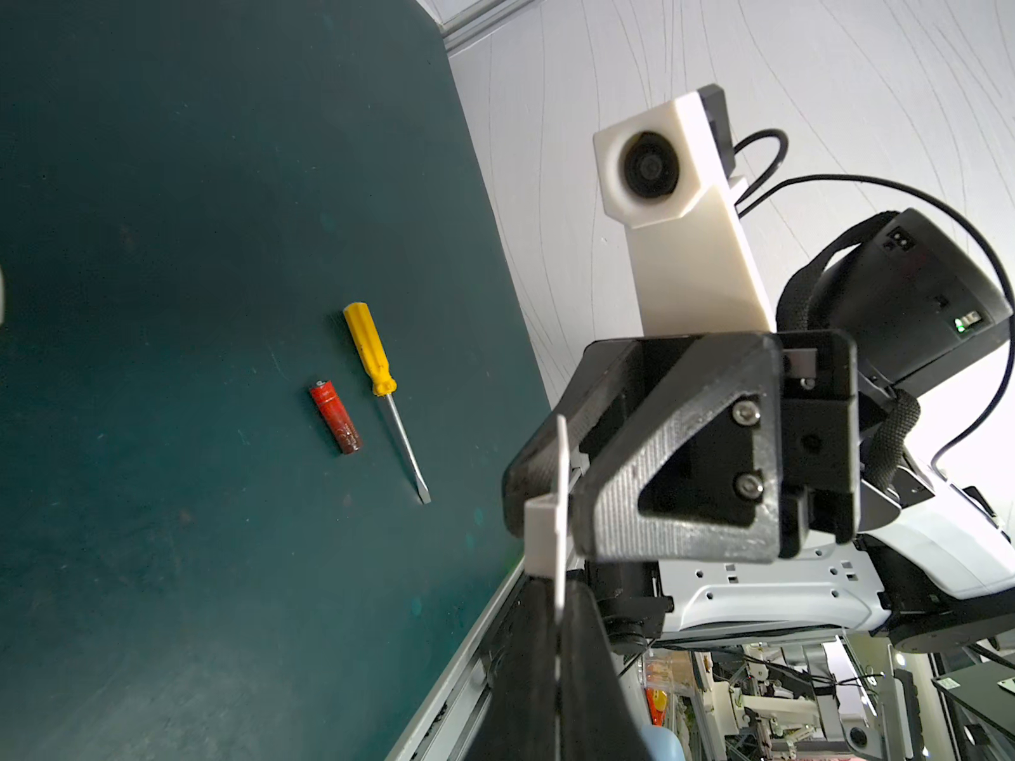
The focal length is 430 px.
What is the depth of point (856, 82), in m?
0.547
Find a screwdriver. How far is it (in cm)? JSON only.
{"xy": [356, 312], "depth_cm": 31.4}
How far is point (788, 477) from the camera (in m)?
0.134
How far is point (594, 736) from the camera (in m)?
0.058
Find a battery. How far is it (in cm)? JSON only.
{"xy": [322, 392], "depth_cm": 27.2}
